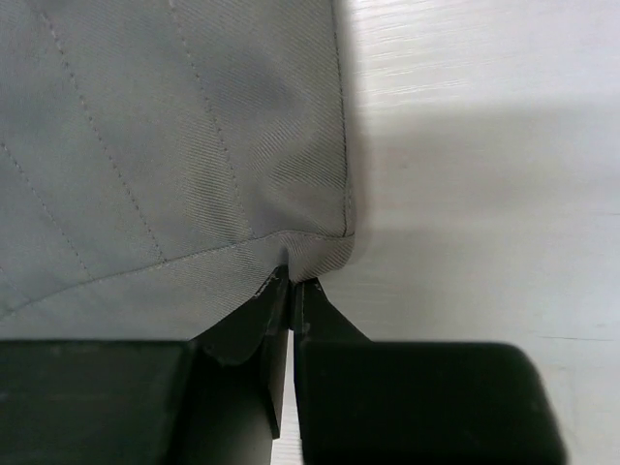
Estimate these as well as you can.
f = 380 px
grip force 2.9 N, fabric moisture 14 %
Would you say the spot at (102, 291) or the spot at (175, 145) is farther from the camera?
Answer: The spot at (102, 291).
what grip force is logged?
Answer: 2.9 N
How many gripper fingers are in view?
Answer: There are two gripper fingers in view.
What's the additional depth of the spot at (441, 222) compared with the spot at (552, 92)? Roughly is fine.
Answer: Roughly 2 cm.
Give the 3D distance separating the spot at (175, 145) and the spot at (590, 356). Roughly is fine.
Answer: Roughly 17 cm.
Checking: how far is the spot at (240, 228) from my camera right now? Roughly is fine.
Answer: Roughly 14 cm.
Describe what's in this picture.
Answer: A black two-finger gripper is at the corner of a piece of grey stitched fabric lying on a pale, wood-like surface.
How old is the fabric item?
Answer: Can't tell its age from the photo.
